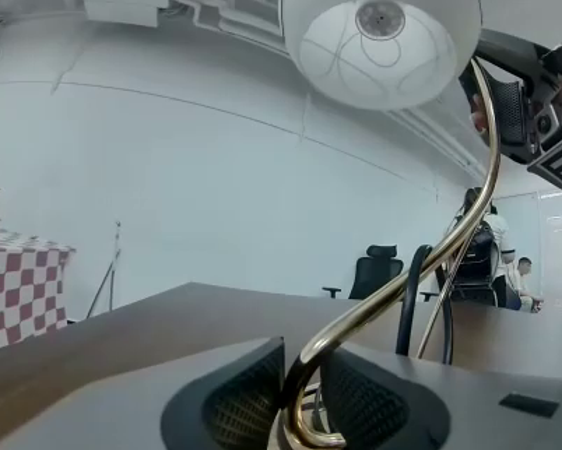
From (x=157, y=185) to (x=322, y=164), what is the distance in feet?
5.273

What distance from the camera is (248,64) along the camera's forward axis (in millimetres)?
1993

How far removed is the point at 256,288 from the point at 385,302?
1899mm

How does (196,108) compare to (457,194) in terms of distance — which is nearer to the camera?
(196,108)

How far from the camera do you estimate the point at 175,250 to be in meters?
1.687

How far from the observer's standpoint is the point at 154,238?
163.8 centimetres

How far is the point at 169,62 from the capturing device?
1.724 metres

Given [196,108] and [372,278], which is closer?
[196,108]

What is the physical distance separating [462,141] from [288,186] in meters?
3.663

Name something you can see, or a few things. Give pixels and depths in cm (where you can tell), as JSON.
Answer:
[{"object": "shade", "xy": [380, 7]}, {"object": "office chair", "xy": [380, 270], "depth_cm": 217.0}]

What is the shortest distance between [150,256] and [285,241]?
3.925 feet

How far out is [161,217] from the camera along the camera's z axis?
1.667 meters

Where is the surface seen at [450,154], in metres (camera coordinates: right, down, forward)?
(2.603, -1.138, 2.588)

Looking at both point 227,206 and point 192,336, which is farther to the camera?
point 227,206

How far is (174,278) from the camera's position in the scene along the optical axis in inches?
65.66

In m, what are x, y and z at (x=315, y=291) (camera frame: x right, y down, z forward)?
(0.343, 0.683, 2.074)

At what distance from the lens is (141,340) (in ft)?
0.815

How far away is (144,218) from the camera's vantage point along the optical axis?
1.620 meters
